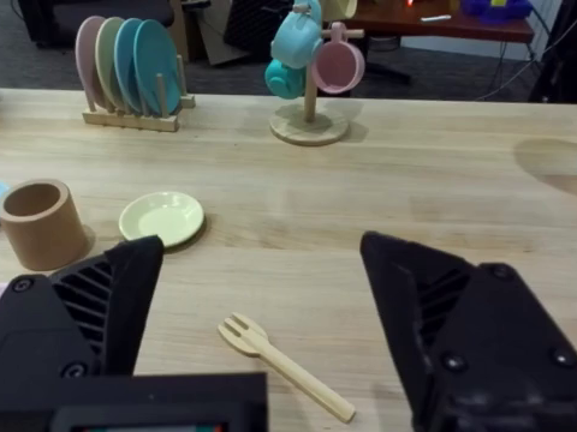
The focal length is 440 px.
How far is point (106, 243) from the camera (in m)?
0.41
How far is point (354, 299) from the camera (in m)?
0.36
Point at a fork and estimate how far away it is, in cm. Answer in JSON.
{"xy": [284, 363], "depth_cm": 30.5}
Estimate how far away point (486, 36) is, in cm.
118.1
